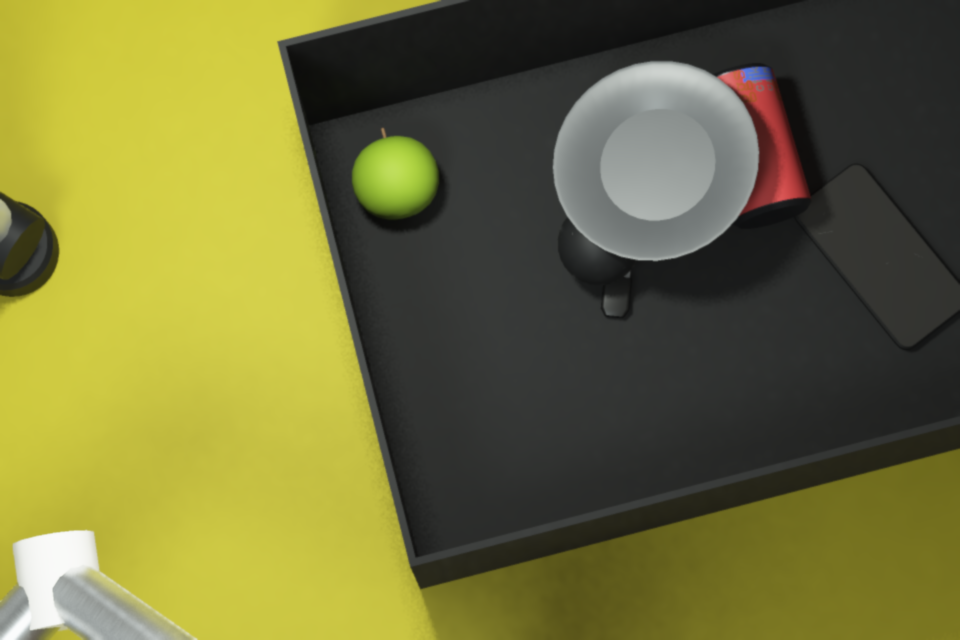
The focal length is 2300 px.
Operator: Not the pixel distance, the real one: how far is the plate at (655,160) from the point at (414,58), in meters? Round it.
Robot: 0.2 metres
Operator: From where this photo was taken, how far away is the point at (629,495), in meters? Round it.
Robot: 1.8 metres
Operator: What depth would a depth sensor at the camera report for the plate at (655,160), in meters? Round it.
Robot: 1.8 metres
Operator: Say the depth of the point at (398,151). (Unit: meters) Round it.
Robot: 1.8 metres
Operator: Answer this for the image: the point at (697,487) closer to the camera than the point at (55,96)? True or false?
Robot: true
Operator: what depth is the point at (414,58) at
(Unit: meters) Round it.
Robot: 1.8 metres
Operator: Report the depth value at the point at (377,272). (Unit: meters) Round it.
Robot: 1.9 metres
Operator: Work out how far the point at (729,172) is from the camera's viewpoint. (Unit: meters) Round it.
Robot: 1.8 metres
